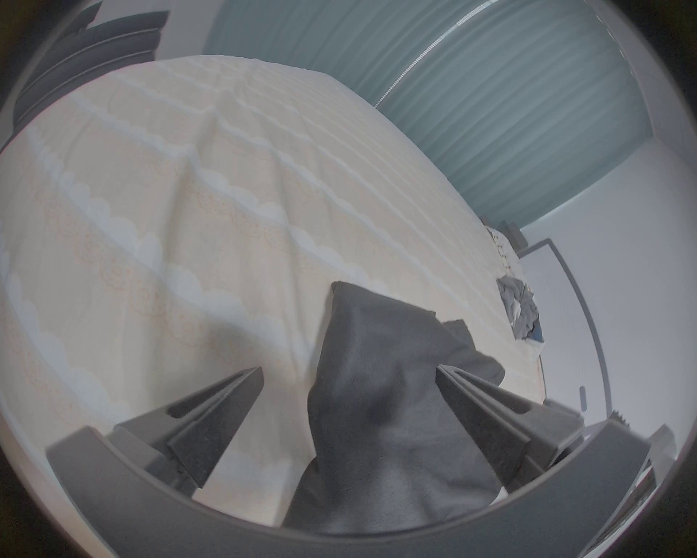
Depth of the spot at (188,169) from the viewer? Measure in mm. No need to be exact. Just the number. Answer: 101
From where this photo was taken, how far away is the spot at (208,311)? Measure in mm. No need to be exact. Just the number. Answer: 84
How far back from the lens is the spot at (419,297)? Measure in mm. No need to be exact. Just the number. Answer: 213
I'd like to know which is nearer the camera: the spot at (506,367) or the spot at (372,179). Answer: spot at (372,179)
Depth-wise, the spot at (405,130) or the spot at (501,202): which comes first? Answer: spot at (405,130)
